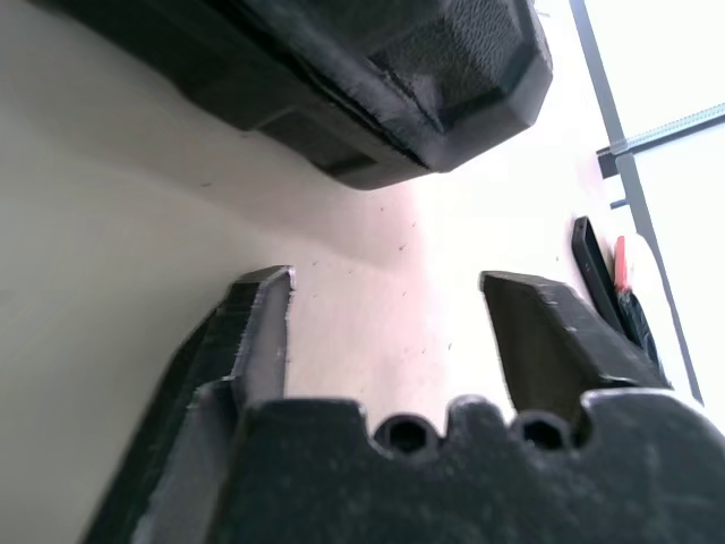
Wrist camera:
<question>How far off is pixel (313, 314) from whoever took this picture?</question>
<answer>Approx. 0.114 m.</answer>
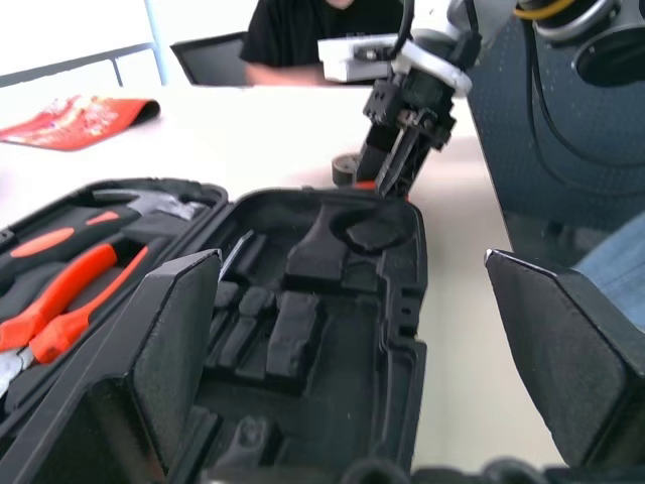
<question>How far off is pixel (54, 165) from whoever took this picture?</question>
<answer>Approx. 0.484 m.</answer>
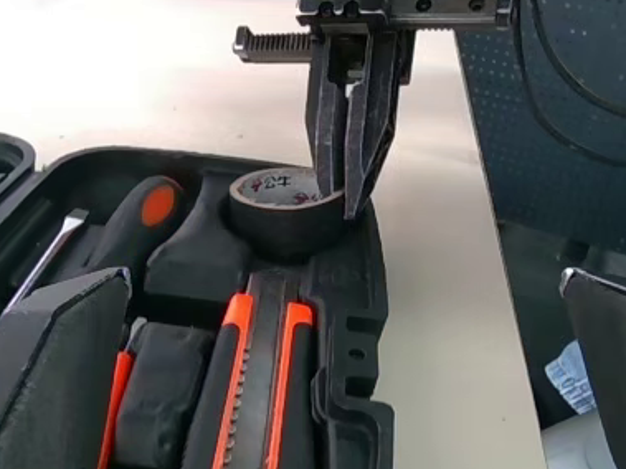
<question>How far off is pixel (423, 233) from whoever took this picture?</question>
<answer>Approx. 0.309 m.</answer>
